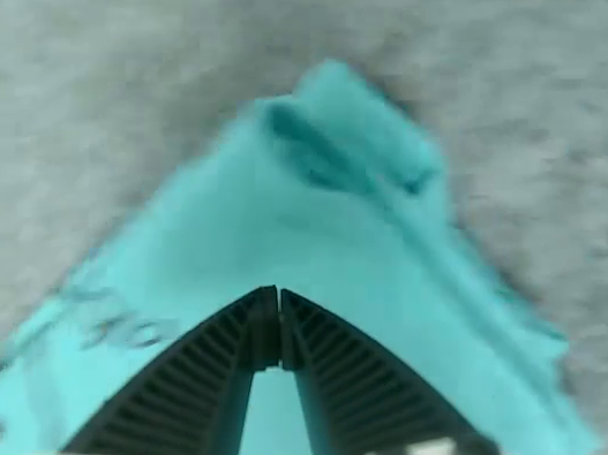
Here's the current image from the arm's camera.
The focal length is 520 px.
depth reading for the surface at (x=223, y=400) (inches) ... 3.7
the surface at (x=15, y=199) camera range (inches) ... 7.6
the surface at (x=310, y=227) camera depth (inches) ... 6.9
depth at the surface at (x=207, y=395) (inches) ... 3.7
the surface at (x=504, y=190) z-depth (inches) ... 6.8
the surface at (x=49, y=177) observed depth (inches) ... 7.5
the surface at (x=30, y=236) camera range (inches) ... 7.6
